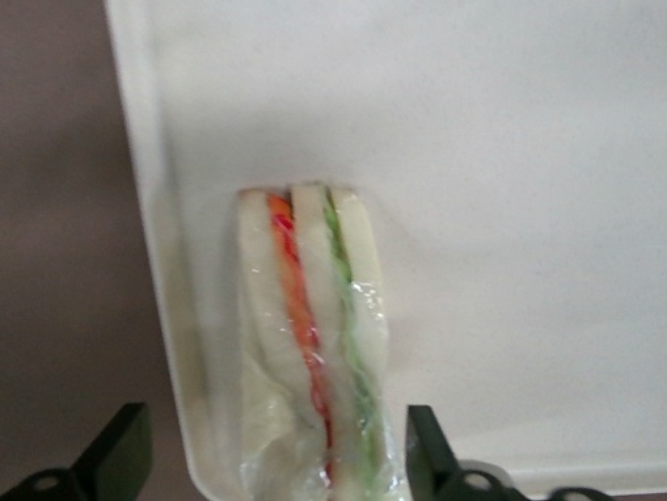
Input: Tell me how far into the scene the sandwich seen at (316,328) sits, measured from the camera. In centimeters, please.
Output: Approximately 18.0 centimeters.
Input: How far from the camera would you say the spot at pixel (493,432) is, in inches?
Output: Approximately 10.0 inches.
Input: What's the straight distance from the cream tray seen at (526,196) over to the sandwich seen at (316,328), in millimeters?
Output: Approximately 103 millimeters.
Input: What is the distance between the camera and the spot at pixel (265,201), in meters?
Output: Approximately 0.200 meters.
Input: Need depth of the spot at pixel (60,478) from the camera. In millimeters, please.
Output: Approximately 108 millimeters.
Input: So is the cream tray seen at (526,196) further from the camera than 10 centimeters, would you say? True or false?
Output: True.
